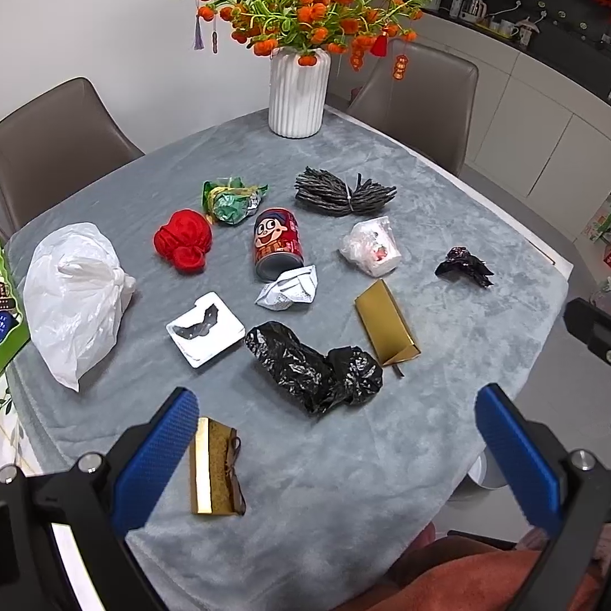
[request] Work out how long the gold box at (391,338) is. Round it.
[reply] 10 centimeters.
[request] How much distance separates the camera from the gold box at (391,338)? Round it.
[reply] 40 centimeters.
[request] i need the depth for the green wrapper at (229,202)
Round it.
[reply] 48 centimeters.
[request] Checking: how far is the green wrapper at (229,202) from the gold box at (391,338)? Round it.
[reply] 30 centimeters.
